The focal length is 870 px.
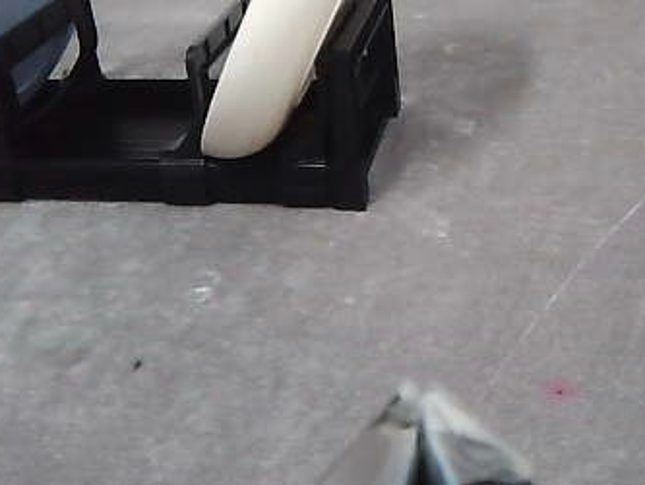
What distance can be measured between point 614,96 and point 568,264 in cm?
17.5

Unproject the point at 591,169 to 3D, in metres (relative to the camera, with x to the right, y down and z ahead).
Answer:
(0.134, -0.036, 0.423)

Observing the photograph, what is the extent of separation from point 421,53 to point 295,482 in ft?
1.203

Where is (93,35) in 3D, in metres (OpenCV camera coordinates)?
(-0.131, -0.120, 0.527)

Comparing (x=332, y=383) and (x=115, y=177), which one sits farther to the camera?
(x=115, y=177)

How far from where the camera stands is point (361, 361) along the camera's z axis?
0.326 m

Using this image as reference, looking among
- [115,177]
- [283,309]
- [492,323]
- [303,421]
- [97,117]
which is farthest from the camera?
[97,117]

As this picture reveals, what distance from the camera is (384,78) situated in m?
0.477

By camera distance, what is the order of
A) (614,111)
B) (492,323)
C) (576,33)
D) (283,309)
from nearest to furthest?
(492,323), (283,309), (614,111), (576,33)

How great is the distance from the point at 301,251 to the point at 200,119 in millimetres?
85

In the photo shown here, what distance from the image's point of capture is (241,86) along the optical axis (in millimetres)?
358

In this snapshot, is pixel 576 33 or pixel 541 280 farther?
pixel 576 33

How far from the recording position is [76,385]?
33.6cm

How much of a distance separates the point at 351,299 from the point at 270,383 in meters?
0.055

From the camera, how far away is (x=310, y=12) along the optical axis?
1.118 feet

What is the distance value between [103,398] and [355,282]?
0.108 meters

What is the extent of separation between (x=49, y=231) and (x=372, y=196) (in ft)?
0.507

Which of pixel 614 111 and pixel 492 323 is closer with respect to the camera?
pixel 492 323

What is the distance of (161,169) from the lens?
0.435 metres

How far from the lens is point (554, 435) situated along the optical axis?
282 mm

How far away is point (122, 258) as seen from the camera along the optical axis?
0.406 m

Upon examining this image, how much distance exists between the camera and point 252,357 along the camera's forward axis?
33.6 cm

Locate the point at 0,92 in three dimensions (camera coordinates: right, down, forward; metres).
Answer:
(-0.153, -0.072, 0.442)
